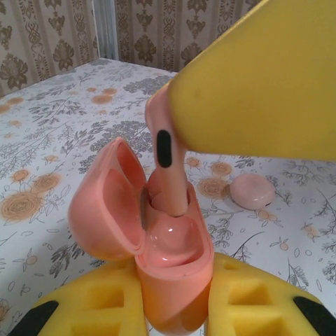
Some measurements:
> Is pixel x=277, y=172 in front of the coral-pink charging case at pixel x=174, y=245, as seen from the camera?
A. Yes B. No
B. No
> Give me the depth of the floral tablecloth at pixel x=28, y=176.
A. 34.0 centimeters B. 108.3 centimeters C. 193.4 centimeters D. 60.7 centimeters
A. 34.0 centimeters
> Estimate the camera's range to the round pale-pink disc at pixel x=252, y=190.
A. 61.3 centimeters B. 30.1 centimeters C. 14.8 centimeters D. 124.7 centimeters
B. 30.1 centimeters
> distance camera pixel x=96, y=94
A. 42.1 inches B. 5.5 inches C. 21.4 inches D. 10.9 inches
C. 21.4 inches
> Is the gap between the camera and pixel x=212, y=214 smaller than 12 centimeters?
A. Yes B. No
B. No
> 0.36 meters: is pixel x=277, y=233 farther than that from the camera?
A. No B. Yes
A. No
